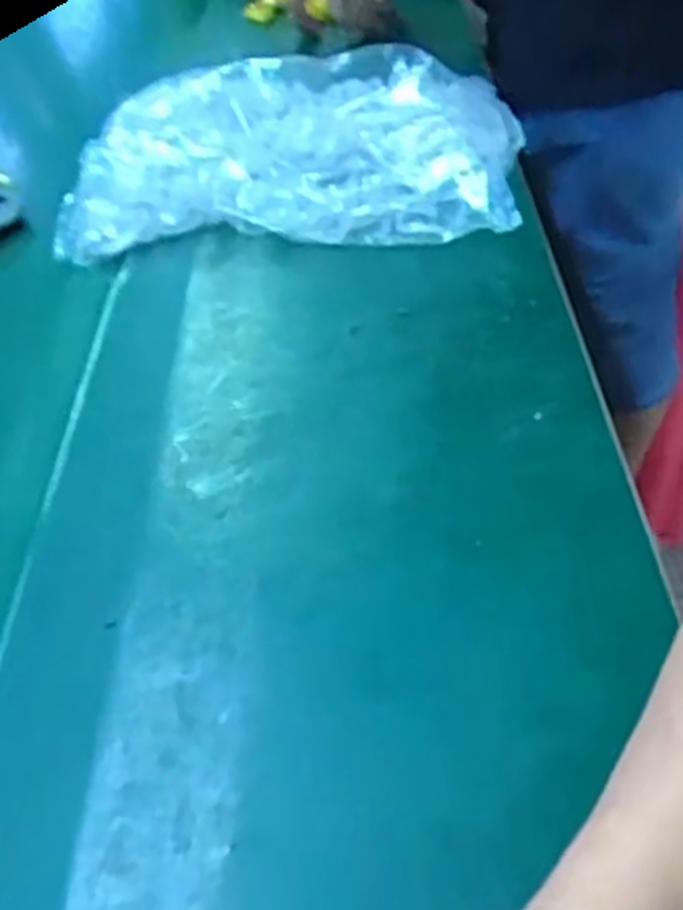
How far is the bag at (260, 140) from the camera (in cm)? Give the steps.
Edge pixels: (79, 164), (523, 137)
Physical span ≈ 36.2 cm
Apparent span = √((523 − 79)² + (164 − 137)²) = 445 px
Focal length ≈ 930 px
Distance = focal length × physical span ÷ apparent span = 930 × 36.2 ÷ 445 = 75.7 cm
